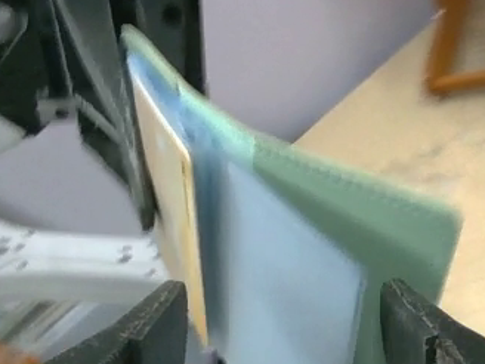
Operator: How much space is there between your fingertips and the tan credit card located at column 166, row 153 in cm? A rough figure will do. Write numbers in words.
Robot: six centimetres
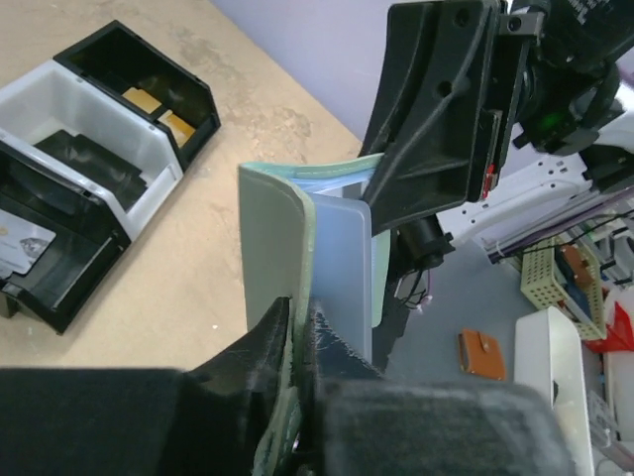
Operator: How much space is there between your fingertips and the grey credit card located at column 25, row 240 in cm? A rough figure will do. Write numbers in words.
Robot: thirty-nine centimetres
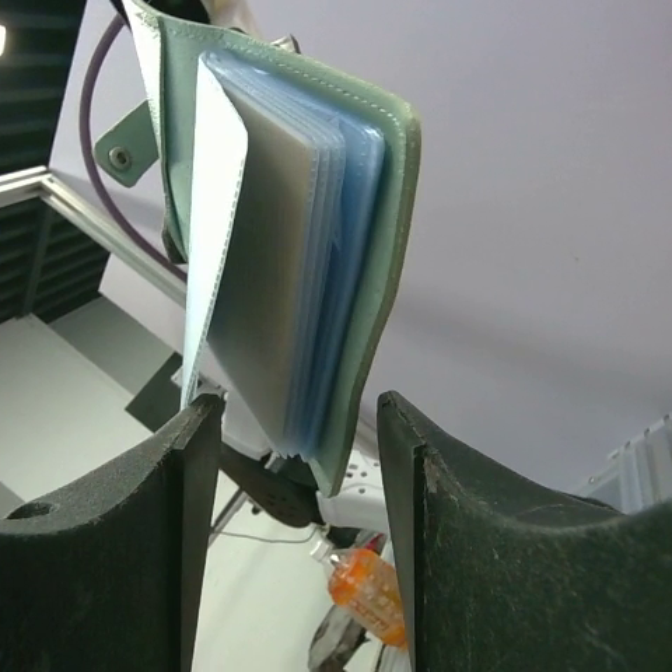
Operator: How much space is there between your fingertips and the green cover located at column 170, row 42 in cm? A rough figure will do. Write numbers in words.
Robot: eleven centimetres
